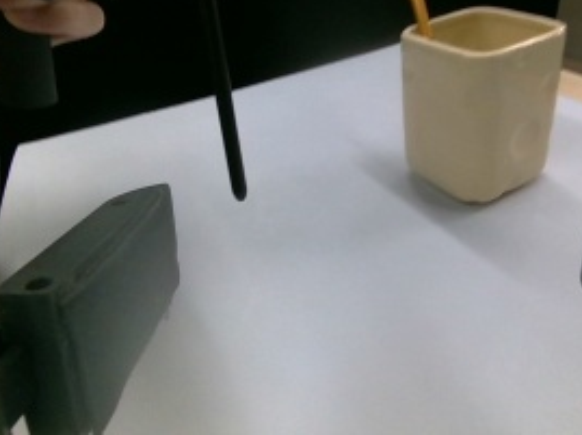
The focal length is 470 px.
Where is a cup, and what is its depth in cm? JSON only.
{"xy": [481, 72], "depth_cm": 26.5}
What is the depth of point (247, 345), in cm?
24.6
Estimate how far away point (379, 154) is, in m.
0.40
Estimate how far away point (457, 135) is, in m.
0.29
